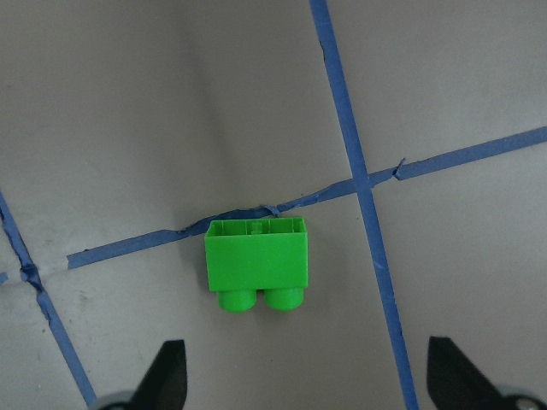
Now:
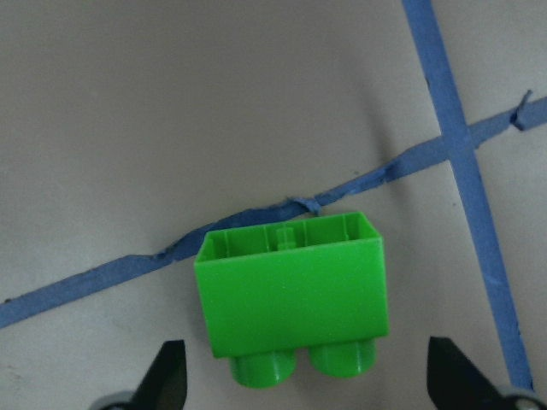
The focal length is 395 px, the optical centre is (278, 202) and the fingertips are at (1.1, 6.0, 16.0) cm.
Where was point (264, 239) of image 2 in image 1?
[244, 227]
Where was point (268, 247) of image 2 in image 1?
[246, 232]
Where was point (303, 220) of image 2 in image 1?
[268, 219]
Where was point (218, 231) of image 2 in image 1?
[218, 220]
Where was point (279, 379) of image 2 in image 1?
[244, 306]
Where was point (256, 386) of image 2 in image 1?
[231, 310]
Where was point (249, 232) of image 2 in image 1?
[236, 223]
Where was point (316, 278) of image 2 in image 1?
[270, 251]
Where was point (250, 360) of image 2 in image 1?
[229, 294]
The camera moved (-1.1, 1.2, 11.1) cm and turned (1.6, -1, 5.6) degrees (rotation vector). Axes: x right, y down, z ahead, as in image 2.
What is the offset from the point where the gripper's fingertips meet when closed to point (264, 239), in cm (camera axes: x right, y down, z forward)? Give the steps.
Same point in image 1: (244, 227)
Lens distortion: small, but the point shifts too little to triangulate reliably
Depth ≈ 14.9 cm
Right of the camera = (x − centre x) × depth ÷ focal length = (264 − 278) × 14.9 ÷ 395 = -0.5 cm
Down from the camera = (y − centre y) × depth ÷ focal length = (239 − 202) × 14.9 ÷ 395 = 1.4 cm
From the fingertips = (right, down, depth) − fingertips = (-0.5, 1.4, 14.9) − (1.1, 6.0, 16.0) = (-1.6, -4.6, -1.1) cm
Between the fingers? no
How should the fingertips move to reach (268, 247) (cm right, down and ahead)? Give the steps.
Same point in image 1: (246, 232)
Lens distortion: small
Corrected for the turn = (246, 232) rotated by (-1.6, 1, -5.6) degrees = (256, 246)
Disparity in x = 256 − 268 = -12 px
Pixels from centre = 256 − 278 = -22 px
Depth = (focal length × move right − pixels from centre × move ahead) ÷ disparity = (395 × (-1.1) − (-22) × 11.1) ÷ (-12) = (-434.5 − (-244.2)) ÷ (-12) = -190.3 ÷ (-12) = 15.9 cm
Right of the camera = (x − centre x) × depth ÷ focal length = (268 − 278) × 15.9 ÷ 395 = -0.4 cm
Down from the camera = (y − centre y) × depth ÷ focal length = (247 − 202) × 15.9 ÷ 395 = 1.8 cm
From the fingertips = (right, down, depth) − fingertips = (-0.4, 1.8, 15.9) − (1.1, 6.0, 16.0) = (-1.5, -4.2, -0.1) cm
Between the fingers? no
